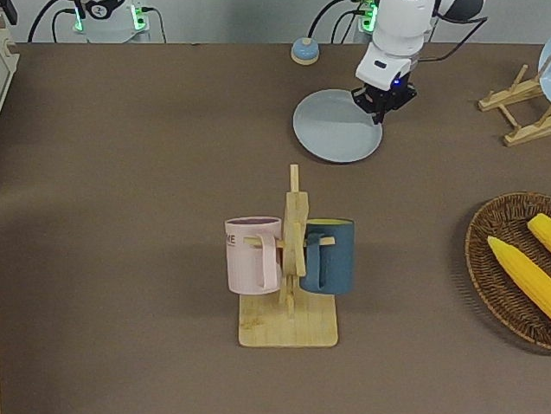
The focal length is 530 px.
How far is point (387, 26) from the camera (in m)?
0.870
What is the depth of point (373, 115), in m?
1.088
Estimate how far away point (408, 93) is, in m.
1.045
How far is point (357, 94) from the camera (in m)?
1.034
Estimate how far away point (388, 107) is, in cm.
106.6
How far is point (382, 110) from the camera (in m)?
1.079
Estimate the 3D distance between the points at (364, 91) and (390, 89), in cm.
6.0
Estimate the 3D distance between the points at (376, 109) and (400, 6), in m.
0.276
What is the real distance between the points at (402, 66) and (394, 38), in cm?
5.7
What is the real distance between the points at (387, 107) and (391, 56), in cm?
17.7
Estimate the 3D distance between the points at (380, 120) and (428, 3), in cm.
32.3
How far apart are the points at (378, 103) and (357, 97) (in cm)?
4.4
